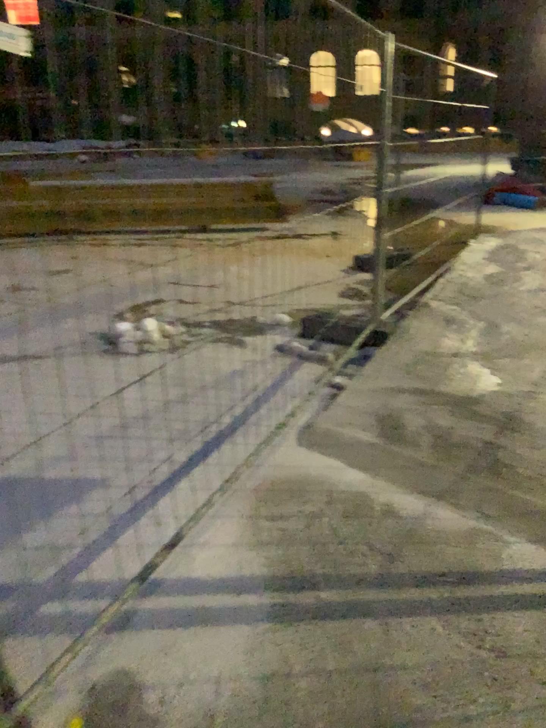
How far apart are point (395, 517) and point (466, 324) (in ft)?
7.55

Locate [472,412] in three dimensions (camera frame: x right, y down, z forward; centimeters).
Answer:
(102, 29, 308)

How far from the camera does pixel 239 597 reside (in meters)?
1.93

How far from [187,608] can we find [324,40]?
249 centimetres

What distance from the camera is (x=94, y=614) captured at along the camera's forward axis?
1845mm

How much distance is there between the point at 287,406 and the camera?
3.24 metres

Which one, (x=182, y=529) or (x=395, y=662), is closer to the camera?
(x=395, y=662)

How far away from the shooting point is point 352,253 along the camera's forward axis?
3.61 metres

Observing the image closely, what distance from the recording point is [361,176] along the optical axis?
3.56 metres

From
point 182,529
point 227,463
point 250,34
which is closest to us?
point 250,34

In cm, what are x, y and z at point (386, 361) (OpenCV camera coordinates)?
(71, 3, 376)

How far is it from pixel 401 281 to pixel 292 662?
3683 millimetres

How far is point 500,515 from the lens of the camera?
2318 millimetres

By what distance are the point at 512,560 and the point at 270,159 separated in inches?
67.9

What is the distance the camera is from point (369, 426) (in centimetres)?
300

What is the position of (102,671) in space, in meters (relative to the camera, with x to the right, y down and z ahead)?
(-0.47, 0.87, 1.66)

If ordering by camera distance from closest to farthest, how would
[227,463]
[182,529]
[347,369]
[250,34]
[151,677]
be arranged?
[151,677] → [250,34] → [182,529] → [227,463] → [347,369]

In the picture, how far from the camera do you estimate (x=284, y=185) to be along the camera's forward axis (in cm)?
256

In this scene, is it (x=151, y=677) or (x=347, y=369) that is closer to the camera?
(x=151, y=677)

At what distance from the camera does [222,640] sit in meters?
1.77

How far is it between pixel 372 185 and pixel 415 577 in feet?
8.45

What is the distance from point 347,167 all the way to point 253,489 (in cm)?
183

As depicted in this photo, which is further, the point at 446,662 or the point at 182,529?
the point at 182,529
